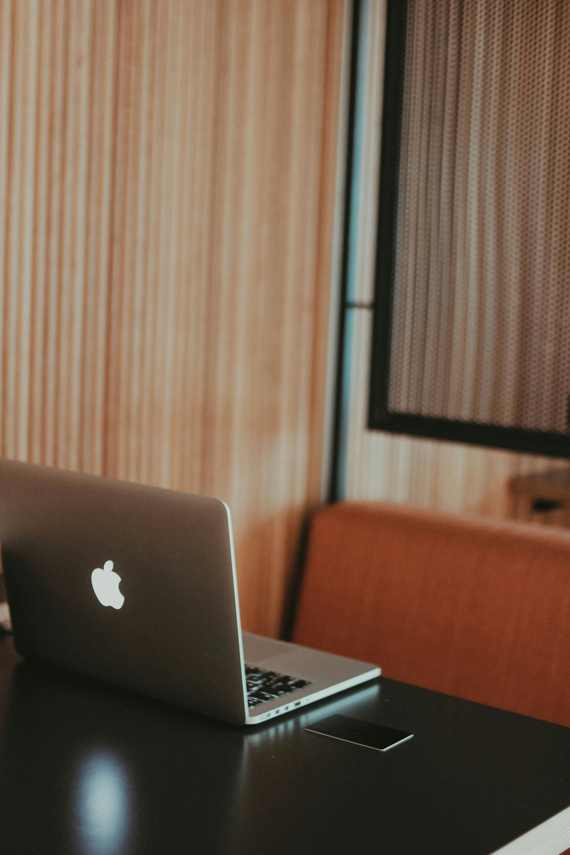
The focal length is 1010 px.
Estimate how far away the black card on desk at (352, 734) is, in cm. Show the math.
Opposite edges: (305, 729), (412, 736)
Real size ~ 13.4 cm
Apparent size = sqrt((412 - 305)**2 + (736 - 729)**2) = 107 px
Distance from the camera = focal length * real size / apparent size = 1010 * 13.4 / 107 = 126.5 cm
